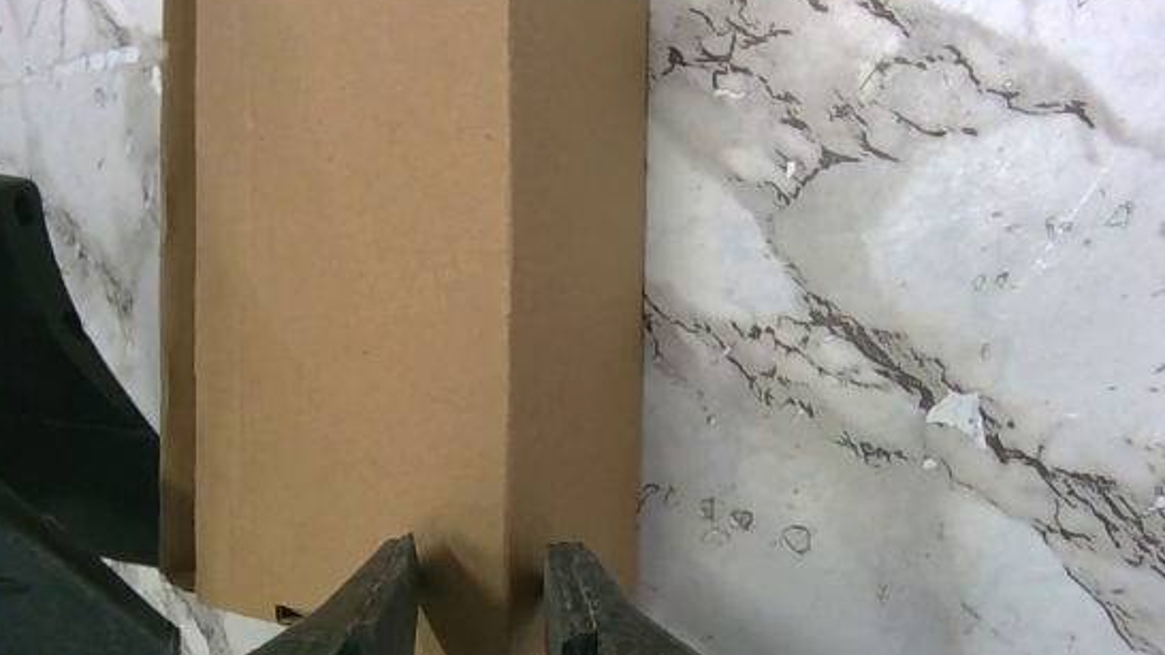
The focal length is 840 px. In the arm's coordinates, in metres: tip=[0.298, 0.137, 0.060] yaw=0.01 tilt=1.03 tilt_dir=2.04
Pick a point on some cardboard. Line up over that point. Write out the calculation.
Cardboard: at (410, 289)
Where the gripper would land: (481, 555)
Offset right in the picture ≈ -0.014 m
Offset up in the picture ≈ 0.048 m
Picture right, in the arm's axes = (cos(yaw), sin(yaw)) = (cos(0.01), sin(0.01)) = (1.000, 0.010)
Picture up, in the arm's axes = (-sin(yaw), cos(yaw)) = (-0.010, 1.000)
Move = offset right × picture right + offset up × picture up = -0.014 × (1.000, 0.010) + 0.048 × (-0.010, 1.000) = (-0.014, 0.048) m
New position = tip + move = (0.298, 0.137) + (-0.014, 0.048) = (0.284, 0.185) m
Length of the move = √((-0.014)² + 0.048²) = 0.050 m
Lined up already (within 0.02 m)? 0.050 ≥ 0.02, so no
